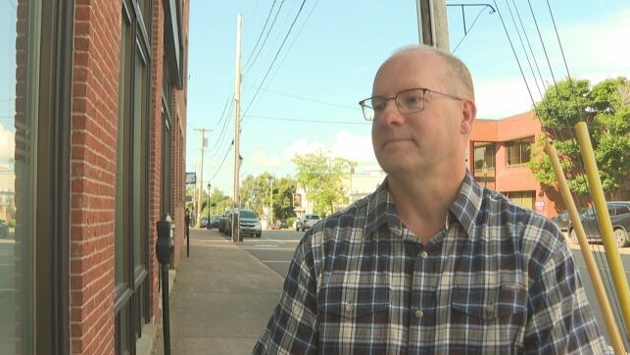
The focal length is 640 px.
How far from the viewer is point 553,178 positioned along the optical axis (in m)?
35.7

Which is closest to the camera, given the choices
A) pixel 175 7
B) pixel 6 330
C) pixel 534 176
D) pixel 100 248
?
pixel 6 330

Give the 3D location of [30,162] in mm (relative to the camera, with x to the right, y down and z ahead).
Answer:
(-1285, -68, 2883)

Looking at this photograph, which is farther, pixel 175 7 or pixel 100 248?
pixel 175 7

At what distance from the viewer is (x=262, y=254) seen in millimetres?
21519

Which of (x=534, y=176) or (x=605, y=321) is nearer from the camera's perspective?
(x=605, y=321)

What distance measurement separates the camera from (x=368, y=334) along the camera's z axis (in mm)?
1712

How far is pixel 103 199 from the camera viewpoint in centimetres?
378

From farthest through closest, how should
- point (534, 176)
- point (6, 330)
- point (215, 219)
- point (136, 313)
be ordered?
1. point (215, 219)
2. point (534, 176)
3. point (136, 313)
4. point (6, 330)

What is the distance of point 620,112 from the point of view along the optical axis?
33936 millimetres

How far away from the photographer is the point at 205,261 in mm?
16971

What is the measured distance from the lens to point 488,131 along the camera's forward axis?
44.1 m

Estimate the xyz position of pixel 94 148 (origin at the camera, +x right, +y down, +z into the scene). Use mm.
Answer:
(-1182, -155, 3421)

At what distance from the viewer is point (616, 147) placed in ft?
111

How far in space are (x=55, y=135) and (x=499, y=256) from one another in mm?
2167

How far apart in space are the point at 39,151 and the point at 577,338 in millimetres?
2394

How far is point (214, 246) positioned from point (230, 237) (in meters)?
10.3

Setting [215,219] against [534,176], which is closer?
[534,176]

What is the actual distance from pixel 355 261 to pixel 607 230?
0.84m

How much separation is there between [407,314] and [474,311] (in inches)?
7.0

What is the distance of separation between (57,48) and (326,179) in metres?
75.8

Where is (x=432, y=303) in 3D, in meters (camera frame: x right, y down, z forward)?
(0.31, 0.33, 1.69)

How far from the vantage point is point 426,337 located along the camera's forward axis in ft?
5.51
